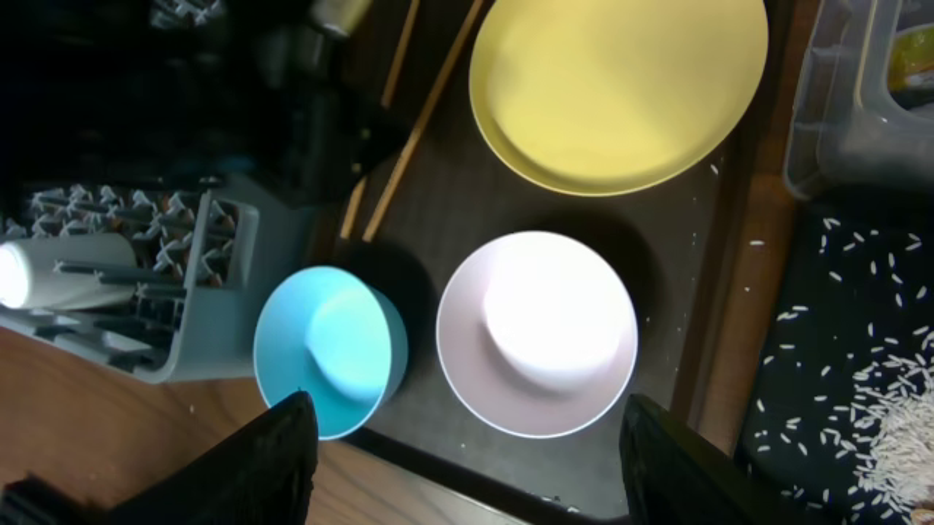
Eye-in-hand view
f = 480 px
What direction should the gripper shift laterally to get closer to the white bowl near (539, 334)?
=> right
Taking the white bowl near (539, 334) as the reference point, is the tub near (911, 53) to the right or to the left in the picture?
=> right
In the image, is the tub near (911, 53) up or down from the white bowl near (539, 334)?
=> up
